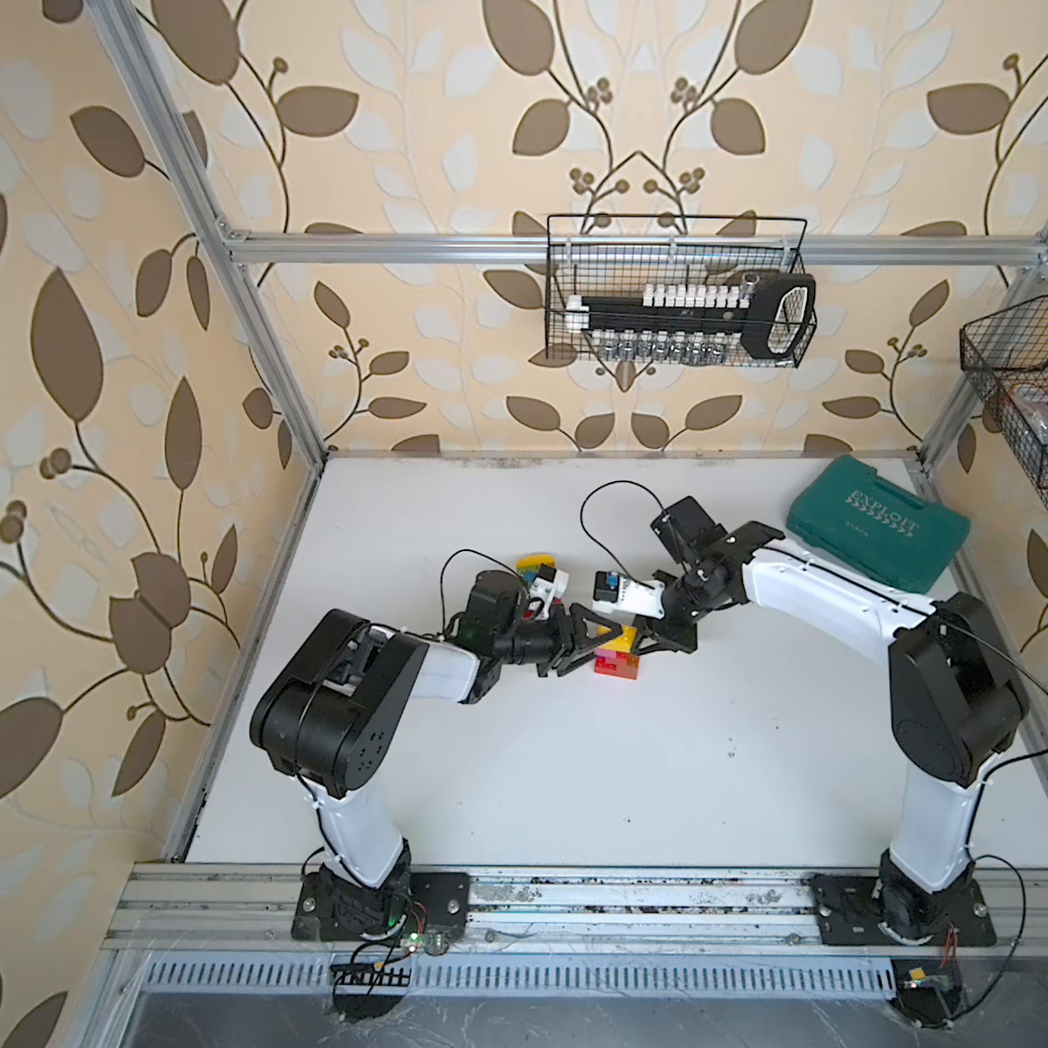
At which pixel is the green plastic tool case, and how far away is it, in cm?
(846, 511), 108.4 cm
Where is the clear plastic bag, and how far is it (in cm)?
(1047, 421), 73.9 cm
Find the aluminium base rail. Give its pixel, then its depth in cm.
(181, 932), 74.1 cm
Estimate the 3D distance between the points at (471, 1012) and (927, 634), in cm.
62.0
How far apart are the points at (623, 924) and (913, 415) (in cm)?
97.5
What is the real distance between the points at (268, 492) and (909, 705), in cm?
98.8
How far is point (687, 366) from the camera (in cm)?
112.9
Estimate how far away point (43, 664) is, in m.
0.656
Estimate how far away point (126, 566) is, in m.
0.773
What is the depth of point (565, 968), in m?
0.719
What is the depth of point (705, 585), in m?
0.696
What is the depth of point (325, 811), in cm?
54.9
